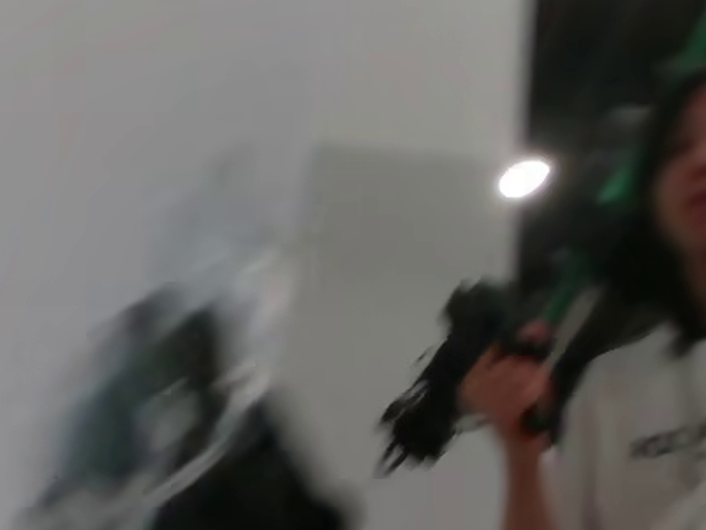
(1) Figure out whether point <467, 94> or point <9, 0> is nearer the camera.
Solution: point <9, 0>
(2) Figure out whether point <115, 206> or point <344, 390> is nearer the camera.
Solution: point <115, 206>
(3) Figure out whether point <76, 138> or point <351, 305> is nearer the camera.
Solution: point <76, 138>
(4) What's the distance between point <351, 305> and point <76, 138>? Report lengths in centimeters. Number only.
Solution: 90.6
(5) What's the distance from my viewpoint to point <6, 73>? Report lengths in centimeters. Number only.
Solution: 101.8
(6) Calculate the distance from point <467, 94> to point <9, 0>. Report lengths in centimeters. Number only.
Solution: 117.5
